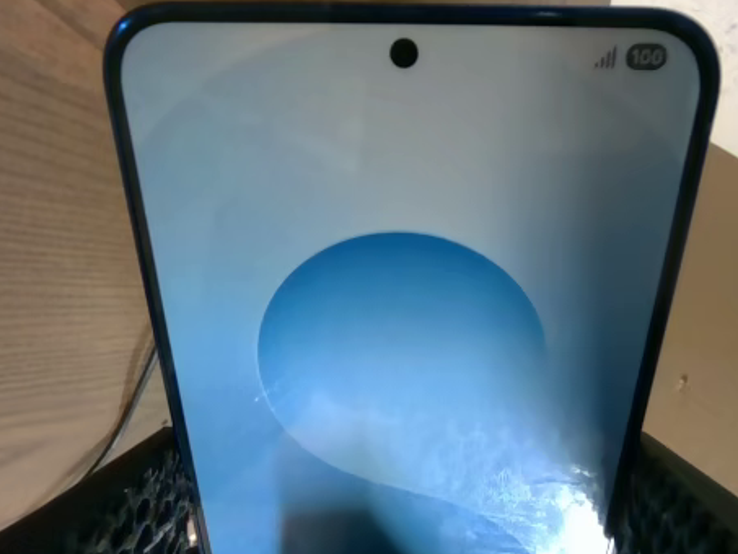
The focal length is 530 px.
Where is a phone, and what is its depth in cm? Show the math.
Pixel: (411, 168)
Edge pixels: (146, 283), (672, 289)
Apparent span = √((672 - 146)² + (289 - 283)²) = 526 px
Real span ≈ 8.1 cm
Depth = focal length × real span / apparent span = 530 × 8.1 / 526 = 8.2 cm
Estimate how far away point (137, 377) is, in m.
0.311
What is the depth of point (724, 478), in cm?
70.9
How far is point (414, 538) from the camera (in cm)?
9.8
